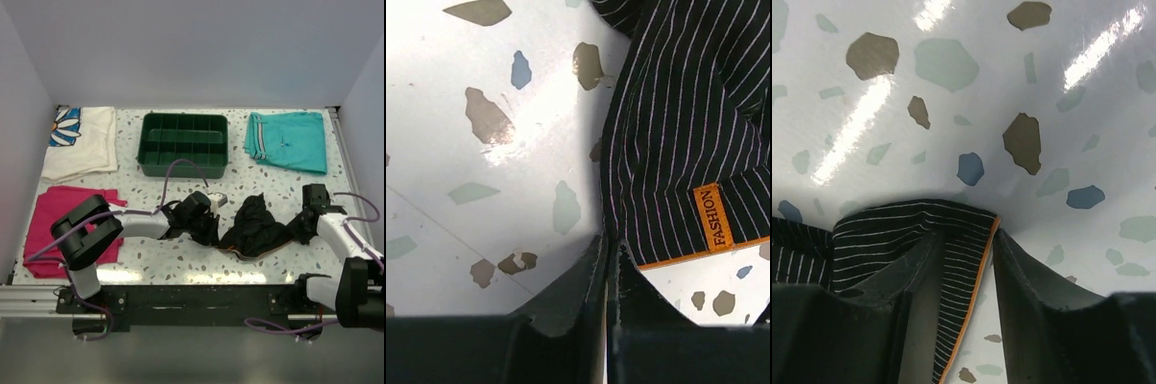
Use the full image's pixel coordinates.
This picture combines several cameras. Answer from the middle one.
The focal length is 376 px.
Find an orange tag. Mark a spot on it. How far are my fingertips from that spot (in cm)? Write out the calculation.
Where the fingertips would meet: at (610, 246), depth ~ 14.8 cm
Orange tag: at (711, 217), depth ~ 15.3 cm
Forward = object depth - fingertip depth = 15.3 - 14.8 = 0.5 cm
Right of the fingertips ~ 4.1 cm
Down from the fingertips ~ -1.1 cm
Total distance = sqrt(forward**2 + right**2 + down**2) = sqrt(0.5**2 + 4.1**2 + (-1.1)**2) = 4.3 cm
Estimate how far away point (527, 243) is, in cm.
13.6
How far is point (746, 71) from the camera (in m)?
0.136
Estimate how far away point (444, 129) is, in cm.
11.3
